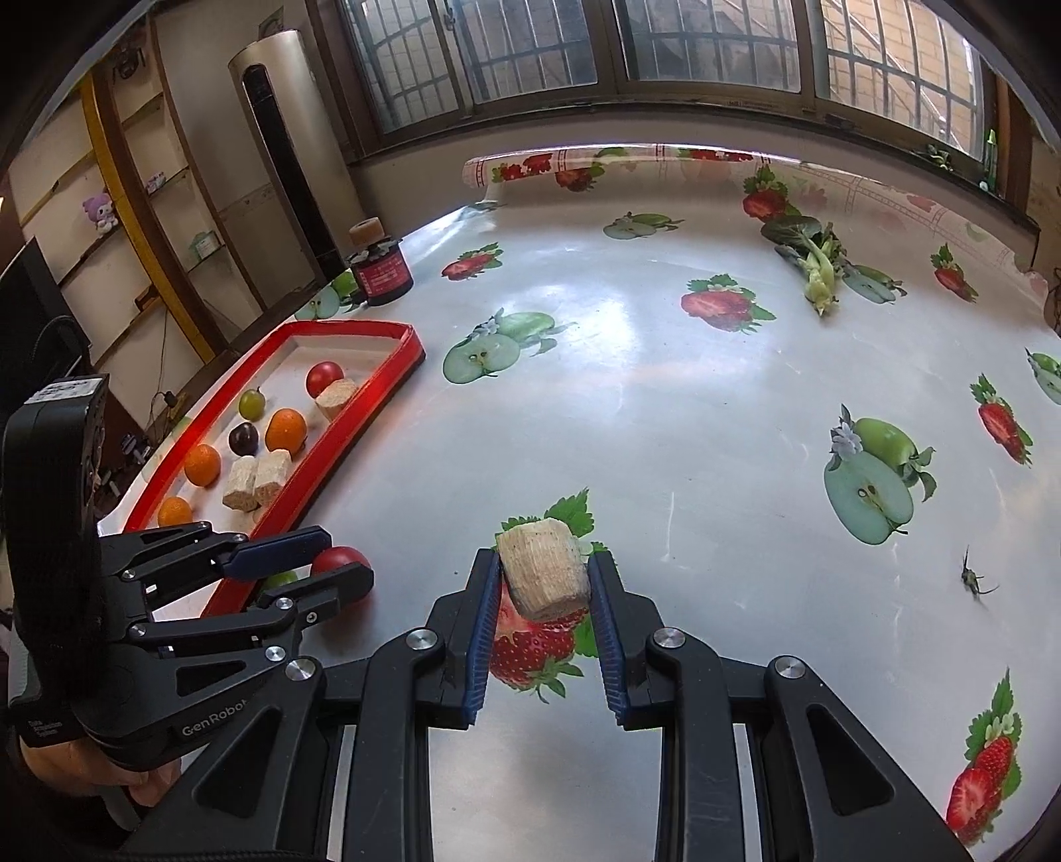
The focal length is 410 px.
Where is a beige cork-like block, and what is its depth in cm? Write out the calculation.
Pixel: (547, 575)
Endpoints: (530, 523), (558, 618)
Span in the image = sqrt((558 - 530)^2 + (618 - 523)^2) = 99 px
Actual span ≈ 2.9 cm
Depth = focal length * actual span / span in the image = 410 * 2.9 / 99 = 12.0 cm
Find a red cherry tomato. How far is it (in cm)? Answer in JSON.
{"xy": [340, 555], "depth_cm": 16.8}
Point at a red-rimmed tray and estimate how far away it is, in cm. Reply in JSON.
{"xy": [377, 342], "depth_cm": 31.3}
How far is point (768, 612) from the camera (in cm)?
14.4
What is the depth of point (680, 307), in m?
0.284
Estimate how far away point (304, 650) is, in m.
0.169
